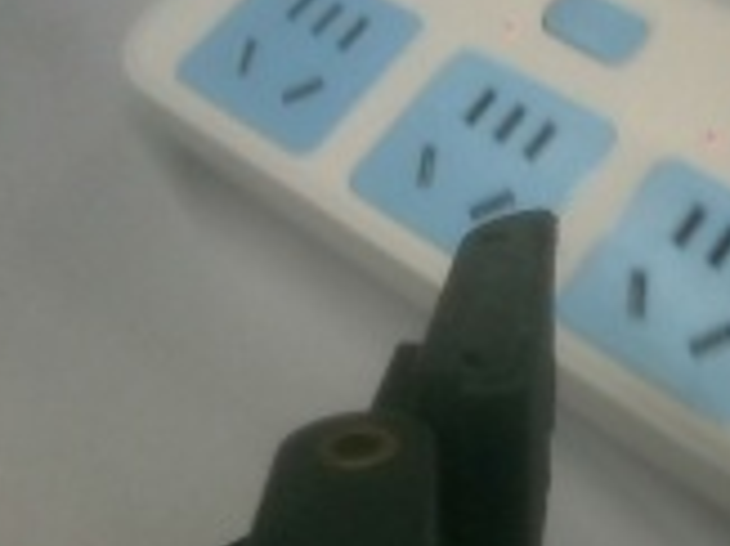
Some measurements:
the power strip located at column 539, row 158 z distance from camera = 160 mm
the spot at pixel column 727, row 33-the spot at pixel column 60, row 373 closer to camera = The spot at pixel column 727, row 33
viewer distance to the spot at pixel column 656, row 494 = 163 mm
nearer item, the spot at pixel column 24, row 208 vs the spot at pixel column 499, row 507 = The spot at pixel column 499, row 507
